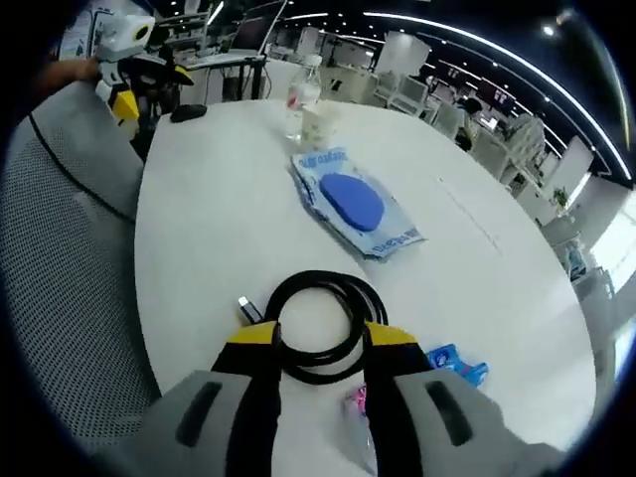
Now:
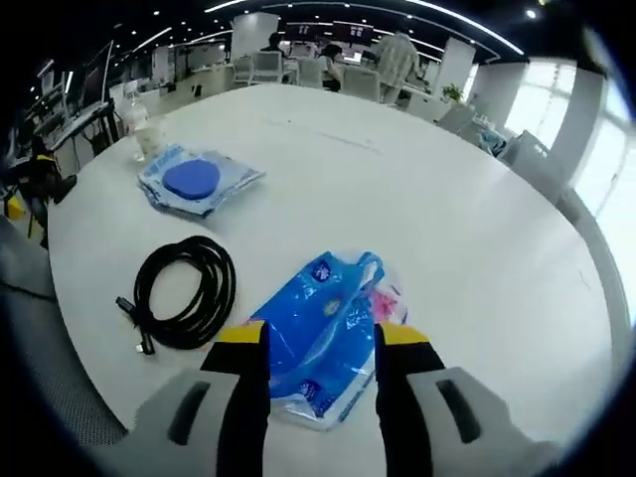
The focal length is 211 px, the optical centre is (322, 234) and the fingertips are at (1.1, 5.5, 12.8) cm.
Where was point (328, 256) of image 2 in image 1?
[451, 348]
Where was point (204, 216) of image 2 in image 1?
[366, 257]
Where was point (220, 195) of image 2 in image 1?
[386, 242]
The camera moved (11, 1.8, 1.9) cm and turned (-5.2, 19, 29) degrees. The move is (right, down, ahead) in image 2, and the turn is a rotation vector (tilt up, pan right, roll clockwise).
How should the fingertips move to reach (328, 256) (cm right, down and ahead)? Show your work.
Match in image 1: (451, 348)
Lens distortion: too large to triangulate
Depth by eye ≈ 19.4 cm
Right of the camera = (x − centre x) × depth / focal length = (328 − 322) × 19.4 / 211 = 0.6 cm
Down from the camera = (y − centre y) × depth / focal length = (256 − 234) × 19.4 / 211 = 2.0 cm
From the fingertips = (right, down, depth) − fingertips = (0.6, 2.0, 19.4) − (1.1, 5.5, 12.8) = (-0.5, -3.5, 6.6) cm
If I closed now, would that point be between the fingertips? no
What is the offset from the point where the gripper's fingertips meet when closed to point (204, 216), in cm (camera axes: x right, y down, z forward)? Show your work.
Match in image 1: (366, 257)
Lens distortion: too large to triangulate
Depth by eye ≈ 21.1 cm
Right of the camera ≈ -13.3 cm
Down from the camera ≈ -2.1 cm
From the fingertips = (right, down, depth) − fingertips = (-13.3, -2.1, 21.1) − (1.1, 5.5, 12.8) = (-14.4, -7.6, 8.3) cm
If I closed now, would that point be between the fingertips? no
